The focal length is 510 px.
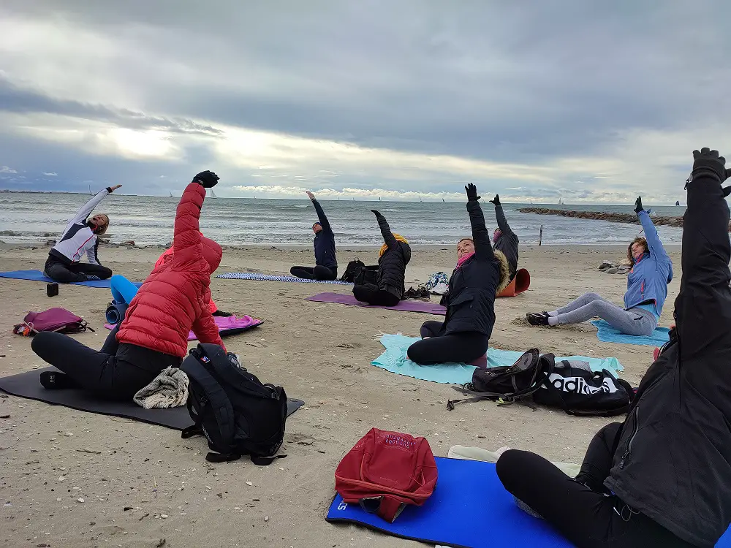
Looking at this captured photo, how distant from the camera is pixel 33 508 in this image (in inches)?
105

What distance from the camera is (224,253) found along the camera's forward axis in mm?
16484

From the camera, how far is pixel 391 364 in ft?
18.0

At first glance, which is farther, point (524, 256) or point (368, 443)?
point (524, 256)

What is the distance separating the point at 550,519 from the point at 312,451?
1579mm

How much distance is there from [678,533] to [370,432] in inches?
67.0

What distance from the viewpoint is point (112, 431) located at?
3.58 metres

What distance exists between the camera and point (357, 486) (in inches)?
112

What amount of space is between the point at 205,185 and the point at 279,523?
255 cm

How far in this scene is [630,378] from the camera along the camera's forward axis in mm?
5293

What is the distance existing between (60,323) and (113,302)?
633 mm

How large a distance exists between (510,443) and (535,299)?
6.43 metres

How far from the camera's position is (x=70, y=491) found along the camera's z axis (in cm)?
284

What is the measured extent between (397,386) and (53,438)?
2.79 m

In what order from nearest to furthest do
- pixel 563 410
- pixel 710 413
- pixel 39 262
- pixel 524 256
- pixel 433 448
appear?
pixel 710 413 < pixel 433 448 < pixel 563 410 < pixel 39 262 < pixel 524 256

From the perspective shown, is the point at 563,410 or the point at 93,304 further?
the point at 93,304

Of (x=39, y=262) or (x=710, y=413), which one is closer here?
(x=710, y=413)

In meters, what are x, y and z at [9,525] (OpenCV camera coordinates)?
(-1.73, 1.23, 2.50)

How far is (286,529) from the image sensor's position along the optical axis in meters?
2.64

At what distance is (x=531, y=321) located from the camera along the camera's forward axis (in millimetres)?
7551

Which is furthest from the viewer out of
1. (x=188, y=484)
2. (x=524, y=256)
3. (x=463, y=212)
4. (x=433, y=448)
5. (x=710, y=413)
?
(x=463, y=212)

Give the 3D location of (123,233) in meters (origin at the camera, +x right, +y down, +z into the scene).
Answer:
(-11.04, -1.85, 23.50)

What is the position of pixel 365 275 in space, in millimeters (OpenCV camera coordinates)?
(-6, 32, 8906)
